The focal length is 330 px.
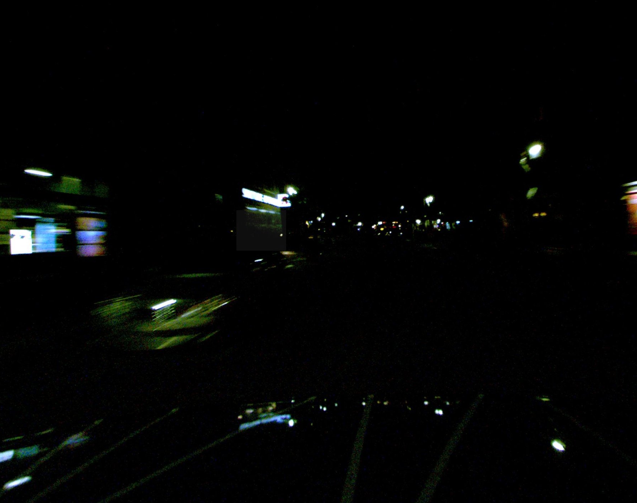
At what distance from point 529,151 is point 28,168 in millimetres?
21756

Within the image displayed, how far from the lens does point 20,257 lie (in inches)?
387

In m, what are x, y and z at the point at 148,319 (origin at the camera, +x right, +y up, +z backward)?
(-1.96, -0.80, -4.42)

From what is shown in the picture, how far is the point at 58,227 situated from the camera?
350 inches

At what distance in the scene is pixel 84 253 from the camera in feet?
31.7

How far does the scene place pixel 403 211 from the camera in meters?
41.5

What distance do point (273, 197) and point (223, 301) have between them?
68.4 feet

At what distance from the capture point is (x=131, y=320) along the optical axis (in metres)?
4.52

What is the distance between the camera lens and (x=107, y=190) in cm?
1017

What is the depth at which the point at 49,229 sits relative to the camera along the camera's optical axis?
8.64 m

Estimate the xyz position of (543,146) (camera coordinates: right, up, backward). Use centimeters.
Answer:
(1434, 662, -1803)

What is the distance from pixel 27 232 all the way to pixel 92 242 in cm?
133

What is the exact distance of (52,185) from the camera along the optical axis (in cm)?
1024

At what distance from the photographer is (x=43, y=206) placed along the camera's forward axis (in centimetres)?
844

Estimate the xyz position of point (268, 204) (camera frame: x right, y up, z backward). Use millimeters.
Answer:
(-3122, 3388, -23511)
